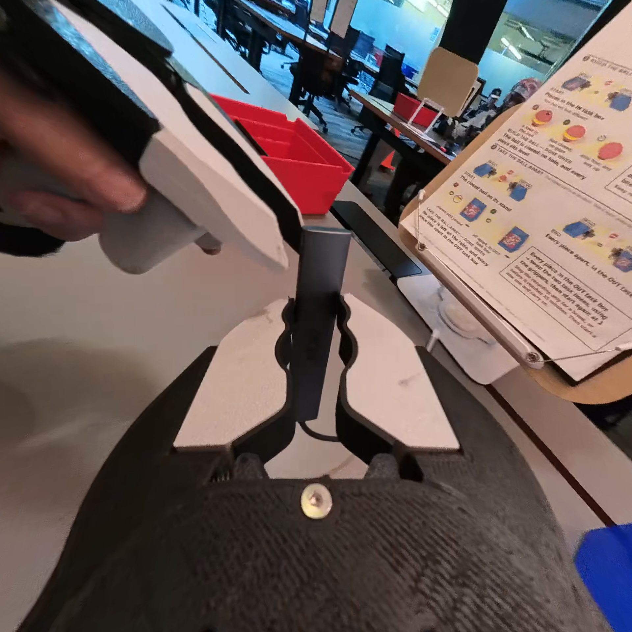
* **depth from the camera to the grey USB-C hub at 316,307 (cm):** 13
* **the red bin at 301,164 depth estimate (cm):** 42
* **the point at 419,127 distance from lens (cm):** 183
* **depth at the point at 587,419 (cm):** 45
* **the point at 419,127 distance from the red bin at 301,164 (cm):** 192
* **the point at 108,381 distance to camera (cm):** 22
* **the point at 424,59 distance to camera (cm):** 477
